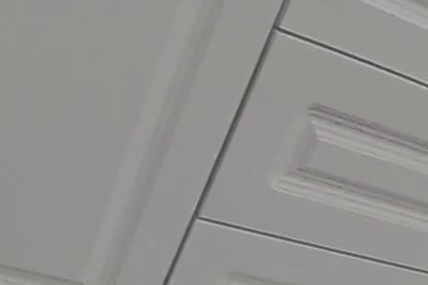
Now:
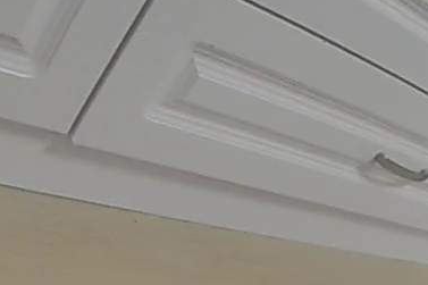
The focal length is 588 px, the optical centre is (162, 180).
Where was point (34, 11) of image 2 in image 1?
[90, 261]
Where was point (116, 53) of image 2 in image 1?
out of view
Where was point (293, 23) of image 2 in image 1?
[315, 244]
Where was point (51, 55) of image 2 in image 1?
out of view
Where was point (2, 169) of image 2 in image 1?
out of view
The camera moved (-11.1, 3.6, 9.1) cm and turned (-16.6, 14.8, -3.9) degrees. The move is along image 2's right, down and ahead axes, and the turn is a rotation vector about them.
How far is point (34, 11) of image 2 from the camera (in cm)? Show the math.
In image 1: (90, 261)
Lens distortion: too large to triangulate
Depth ≈ 42.0 cm
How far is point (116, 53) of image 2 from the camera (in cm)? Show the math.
In image 1: out of view, so can't triangulate
Depth ≈ 47.0 cm
